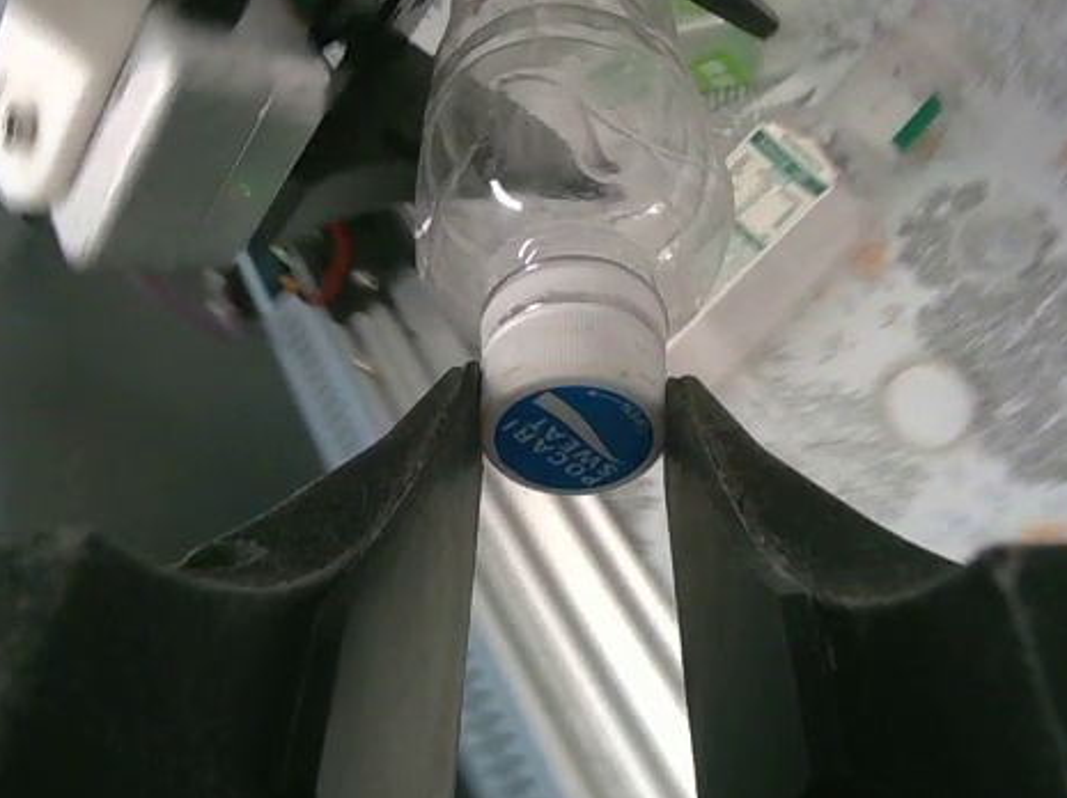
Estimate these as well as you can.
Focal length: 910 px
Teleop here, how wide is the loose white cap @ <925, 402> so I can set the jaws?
approximately 3.5cm
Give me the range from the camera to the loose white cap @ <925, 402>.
approximately 37.3cm
